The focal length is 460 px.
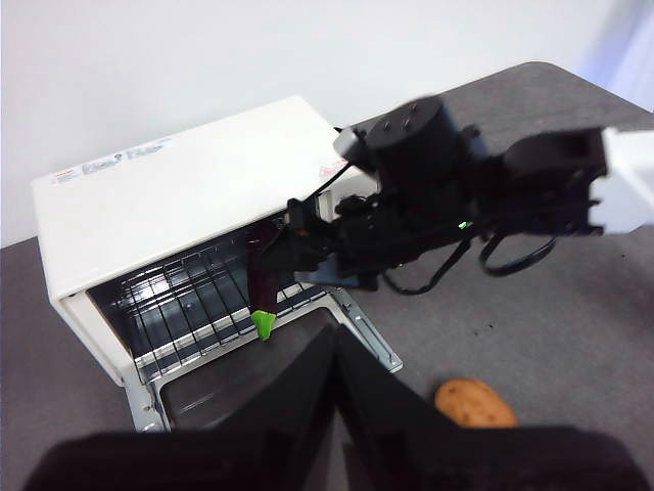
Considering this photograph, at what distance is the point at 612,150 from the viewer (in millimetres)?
307

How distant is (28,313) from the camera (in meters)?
0.682

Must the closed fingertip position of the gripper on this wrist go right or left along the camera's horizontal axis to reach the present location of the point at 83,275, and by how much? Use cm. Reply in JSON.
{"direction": "left", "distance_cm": 23.9}

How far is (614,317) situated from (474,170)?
0.420 m

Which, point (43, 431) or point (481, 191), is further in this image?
point (43, 431)

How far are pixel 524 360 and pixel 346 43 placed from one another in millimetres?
626

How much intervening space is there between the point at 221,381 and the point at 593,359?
0.465 meters

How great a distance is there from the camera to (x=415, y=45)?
938 millimetres

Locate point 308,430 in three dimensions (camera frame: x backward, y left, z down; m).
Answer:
(-0.083, 0.005, 0.033)

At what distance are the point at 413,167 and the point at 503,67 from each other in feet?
3.023

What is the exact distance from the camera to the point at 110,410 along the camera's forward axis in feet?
1.868

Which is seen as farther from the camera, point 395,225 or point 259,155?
point 259,155

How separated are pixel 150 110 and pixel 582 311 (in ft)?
2.362

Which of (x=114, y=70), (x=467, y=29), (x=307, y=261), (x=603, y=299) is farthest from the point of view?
(x=467, y=29)

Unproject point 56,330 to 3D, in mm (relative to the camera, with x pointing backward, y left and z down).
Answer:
(-657, 392, 120)

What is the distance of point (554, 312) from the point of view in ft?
2.066

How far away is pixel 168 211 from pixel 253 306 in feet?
0.468

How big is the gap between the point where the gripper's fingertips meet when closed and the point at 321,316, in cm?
51.9

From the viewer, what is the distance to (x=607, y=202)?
317 millimetres

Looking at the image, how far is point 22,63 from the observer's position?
0.636 m

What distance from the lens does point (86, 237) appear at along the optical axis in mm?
478

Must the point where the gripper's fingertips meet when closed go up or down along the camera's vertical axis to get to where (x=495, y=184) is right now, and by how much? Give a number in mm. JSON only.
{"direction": "up", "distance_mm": 75}

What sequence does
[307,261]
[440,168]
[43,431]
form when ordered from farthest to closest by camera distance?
[43,431]
[307,261]
[440,168]

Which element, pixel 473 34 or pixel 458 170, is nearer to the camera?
pixel 458 170

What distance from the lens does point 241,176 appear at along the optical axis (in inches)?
21.07

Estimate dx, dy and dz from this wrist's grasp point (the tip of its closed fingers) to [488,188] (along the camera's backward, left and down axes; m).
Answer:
(-0.218, -0.112, -0.072)

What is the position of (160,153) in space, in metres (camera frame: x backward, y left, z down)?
(-0.577, 0.215, -0.114)
